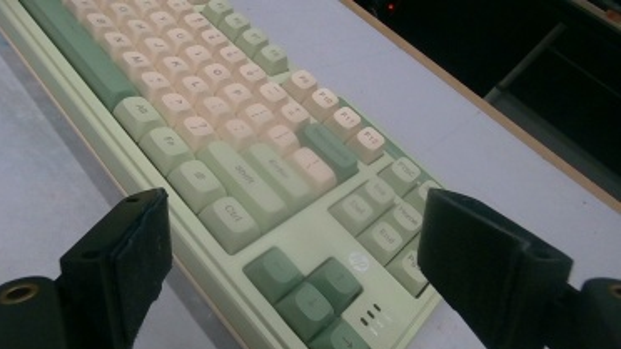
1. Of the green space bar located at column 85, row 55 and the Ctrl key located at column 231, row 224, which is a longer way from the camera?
Looks like the green space bar.
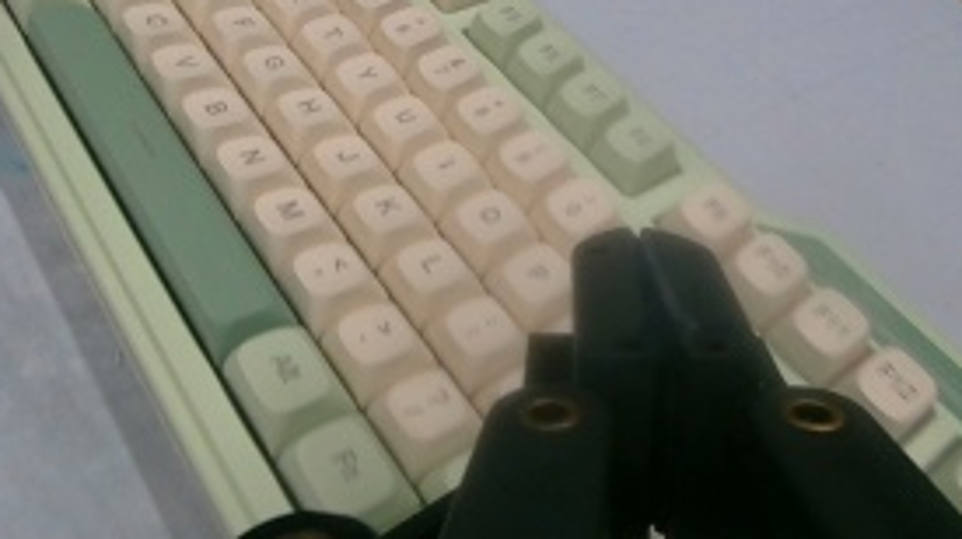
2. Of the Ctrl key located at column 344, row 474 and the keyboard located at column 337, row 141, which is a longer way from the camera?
Looks like the keyboard.
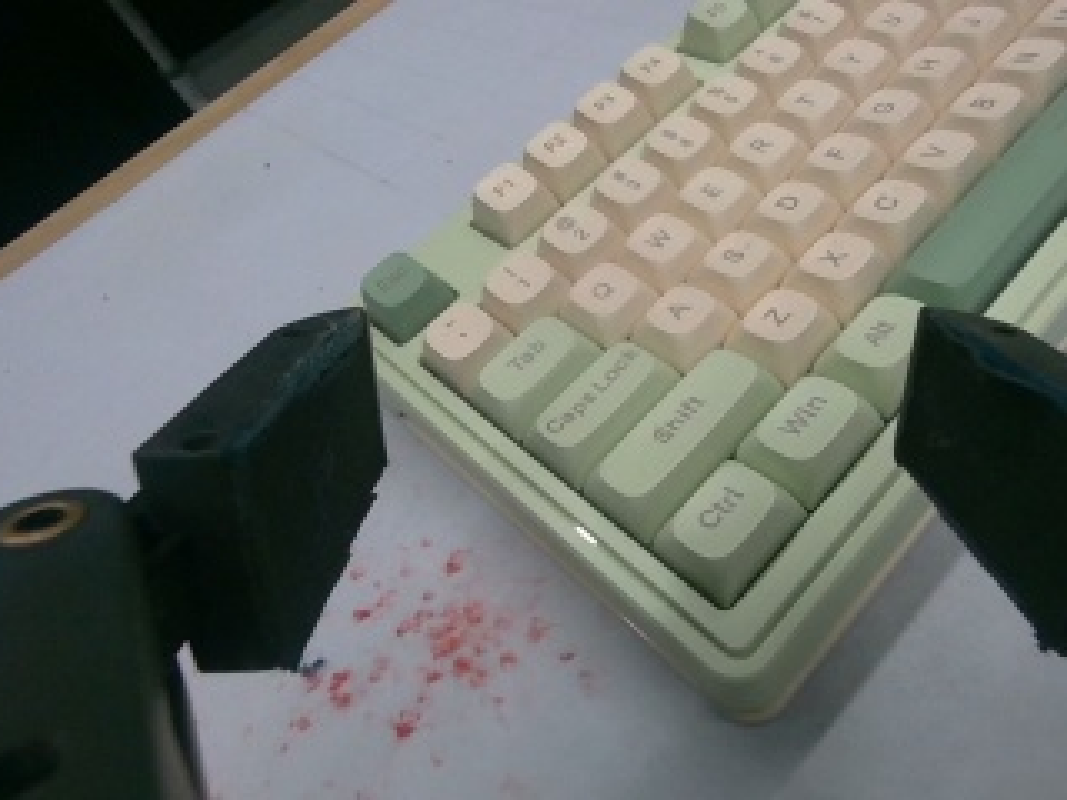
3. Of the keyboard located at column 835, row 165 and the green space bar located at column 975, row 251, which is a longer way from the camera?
Looks like the keyboard.
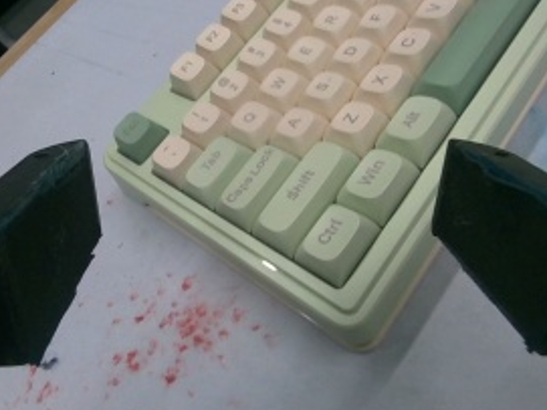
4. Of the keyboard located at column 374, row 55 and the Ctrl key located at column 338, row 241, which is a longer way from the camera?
Looks like the keyboard.
